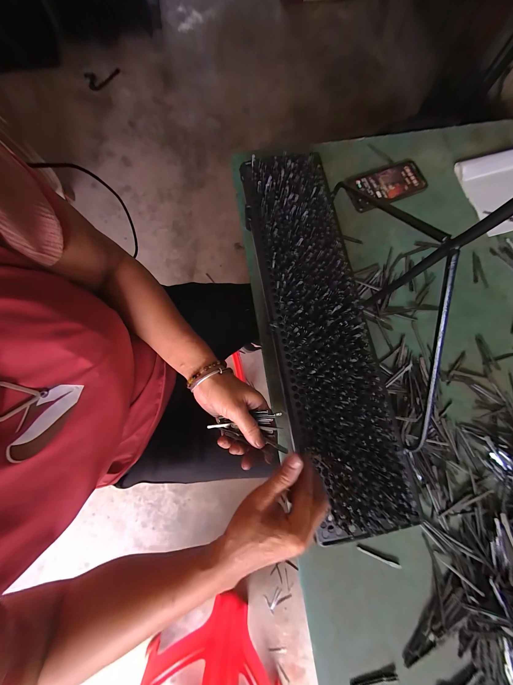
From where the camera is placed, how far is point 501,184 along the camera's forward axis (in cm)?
45.7

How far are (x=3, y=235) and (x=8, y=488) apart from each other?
0.624ft

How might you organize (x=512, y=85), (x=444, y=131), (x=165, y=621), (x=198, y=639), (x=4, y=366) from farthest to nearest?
(x=512, y=85), (x=198, y=639), (x=444, y=131), (x=165, y=621), (x=4, y=366)

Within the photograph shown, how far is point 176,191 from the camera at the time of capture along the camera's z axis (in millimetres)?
1201

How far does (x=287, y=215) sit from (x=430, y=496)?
504mm

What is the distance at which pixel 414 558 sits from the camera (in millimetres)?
332

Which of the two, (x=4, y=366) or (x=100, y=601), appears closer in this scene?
(x=4, y=366)

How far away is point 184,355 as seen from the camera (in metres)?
0.282

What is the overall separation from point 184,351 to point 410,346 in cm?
39.3

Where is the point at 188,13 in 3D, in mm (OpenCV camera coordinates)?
(-458, -2207, 1456)

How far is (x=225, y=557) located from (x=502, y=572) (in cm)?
41.8

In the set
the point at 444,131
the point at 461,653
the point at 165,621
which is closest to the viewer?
the point at 165,621

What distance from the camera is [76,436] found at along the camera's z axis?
20.7 centimetres

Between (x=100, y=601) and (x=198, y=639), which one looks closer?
(x=100, y=601)

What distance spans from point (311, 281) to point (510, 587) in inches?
20.42

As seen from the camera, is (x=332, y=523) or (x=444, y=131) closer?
(x=332, y=523)

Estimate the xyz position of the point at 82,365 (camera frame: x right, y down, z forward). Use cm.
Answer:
(-16.8, 2.3, 21.0)

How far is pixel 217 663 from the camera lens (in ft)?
2.150

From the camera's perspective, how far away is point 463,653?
309 millimetres

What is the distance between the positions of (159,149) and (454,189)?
4.989ft

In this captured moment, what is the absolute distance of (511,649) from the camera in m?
0.299

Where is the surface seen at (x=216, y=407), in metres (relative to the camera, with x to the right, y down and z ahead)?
(-0.048, 0.078, 0.262)

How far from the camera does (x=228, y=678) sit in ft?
2.050
